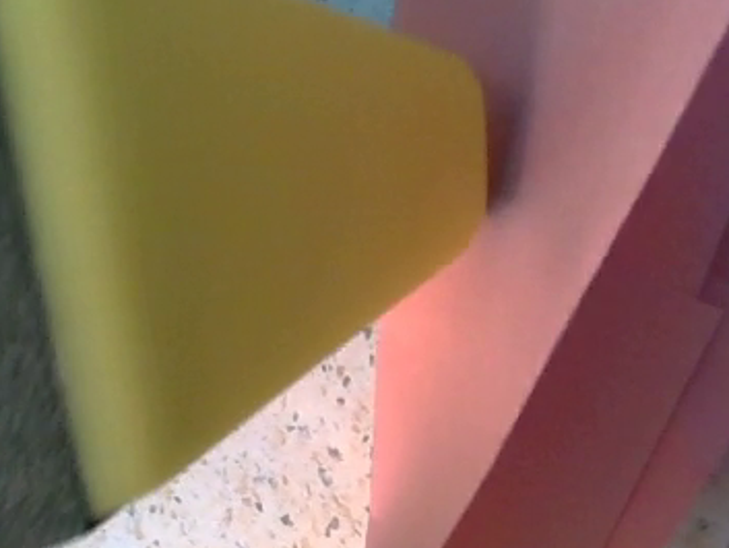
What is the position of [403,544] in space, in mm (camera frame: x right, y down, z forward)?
(4, 29, 84)

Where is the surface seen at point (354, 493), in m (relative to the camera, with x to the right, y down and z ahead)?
(-0.002, 0.039, 0.143)

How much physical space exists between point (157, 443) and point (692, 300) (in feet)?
0.227

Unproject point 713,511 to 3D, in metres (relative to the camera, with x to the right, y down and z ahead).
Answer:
(0.043, 0.029, 0.097)

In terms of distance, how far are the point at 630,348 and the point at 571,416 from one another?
0.035ft

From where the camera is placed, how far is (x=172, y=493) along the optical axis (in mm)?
187

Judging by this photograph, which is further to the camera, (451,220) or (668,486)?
(668,486)

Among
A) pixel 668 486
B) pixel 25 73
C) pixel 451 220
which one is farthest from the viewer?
pixel 668 486

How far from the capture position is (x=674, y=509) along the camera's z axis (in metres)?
0.099

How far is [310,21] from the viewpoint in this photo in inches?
2.02

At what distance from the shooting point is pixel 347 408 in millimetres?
145

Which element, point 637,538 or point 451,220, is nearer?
point 451,220

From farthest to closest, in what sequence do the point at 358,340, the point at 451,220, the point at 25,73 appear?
the point at 358,340
the point at 451,220
the point at 25,73

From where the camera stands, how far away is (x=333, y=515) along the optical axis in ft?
0.481

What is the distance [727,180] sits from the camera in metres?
0.093

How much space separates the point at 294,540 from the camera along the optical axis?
154mm

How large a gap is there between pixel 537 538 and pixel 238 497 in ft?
0.280

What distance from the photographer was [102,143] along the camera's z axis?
4.3 cm

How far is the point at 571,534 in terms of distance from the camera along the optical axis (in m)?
0.100

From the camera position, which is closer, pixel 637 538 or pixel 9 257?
pixel 9 257

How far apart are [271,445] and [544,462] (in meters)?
0.076
